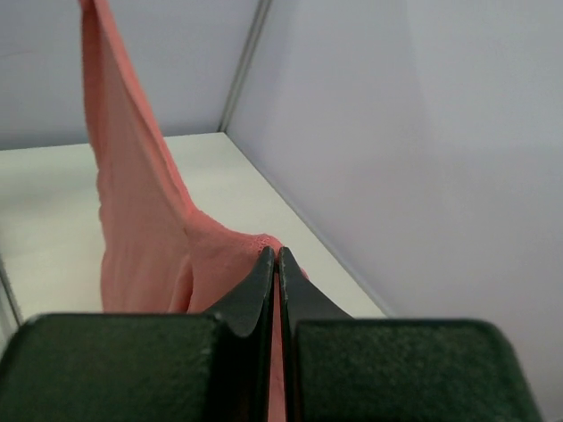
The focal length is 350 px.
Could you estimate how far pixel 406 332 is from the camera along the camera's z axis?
3.2 cm

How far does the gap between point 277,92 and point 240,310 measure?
1023 millimetres

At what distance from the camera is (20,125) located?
2.694ft

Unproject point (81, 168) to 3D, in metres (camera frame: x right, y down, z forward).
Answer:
(-0.494, -0.106, 0.858)

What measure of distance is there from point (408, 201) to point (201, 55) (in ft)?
2.273

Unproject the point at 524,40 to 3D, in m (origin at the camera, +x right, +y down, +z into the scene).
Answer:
(0.425, -0.299, 0.605)

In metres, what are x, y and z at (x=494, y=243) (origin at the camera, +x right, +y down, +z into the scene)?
(0.439, 0.066, 0.712)

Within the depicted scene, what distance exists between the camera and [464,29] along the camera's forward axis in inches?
26.17

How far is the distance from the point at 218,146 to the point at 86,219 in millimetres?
497

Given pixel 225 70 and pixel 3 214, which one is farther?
pixel 225 70

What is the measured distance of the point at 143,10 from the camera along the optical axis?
808mm

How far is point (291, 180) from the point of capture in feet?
3.515

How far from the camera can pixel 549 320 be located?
0.676m

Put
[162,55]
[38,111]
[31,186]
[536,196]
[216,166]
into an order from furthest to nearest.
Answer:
[216,166], [162,55], [38,111], [31,186], [536,196]

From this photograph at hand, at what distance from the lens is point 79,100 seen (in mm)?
865

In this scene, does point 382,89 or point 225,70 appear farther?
point 225,70

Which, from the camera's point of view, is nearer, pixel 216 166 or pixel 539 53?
pixel 539 53

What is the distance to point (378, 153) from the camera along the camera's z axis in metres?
0.849

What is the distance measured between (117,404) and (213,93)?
1.170 meters

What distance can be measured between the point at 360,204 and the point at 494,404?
0.910 m

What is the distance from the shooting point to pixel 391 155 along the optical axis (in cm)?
82.8

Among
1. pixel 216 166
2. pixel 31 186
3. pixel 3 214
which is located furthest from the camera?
pixel 216 166

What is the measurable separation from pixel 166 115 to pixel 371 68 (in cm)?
61.6
